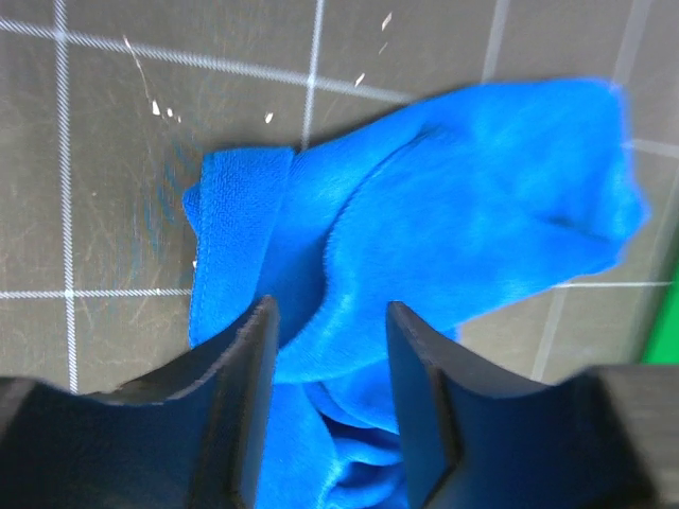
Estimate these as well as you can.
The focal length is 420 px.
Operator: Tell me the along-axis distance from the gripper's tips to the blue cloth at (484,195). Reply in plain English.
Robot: To be level with the blue cloth at (484,195), the gripper must still advance 0.10 m.
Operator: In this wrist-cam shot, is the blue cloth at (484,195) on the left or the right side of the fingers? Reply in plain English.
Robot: The side of the gripper that the blue cloth at (484,195) is on is the right.
